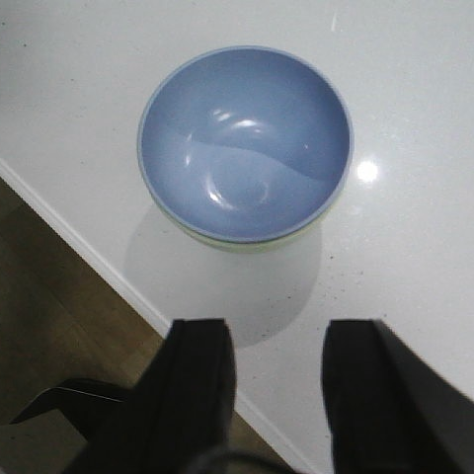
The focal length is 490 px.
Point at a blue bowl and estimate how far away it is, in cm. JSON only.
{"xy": [244, 137], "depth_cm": 35.9}
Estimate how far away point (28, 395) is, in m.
1.005
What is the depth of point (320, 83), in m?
0.313
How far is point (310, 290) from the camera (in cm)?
33.8
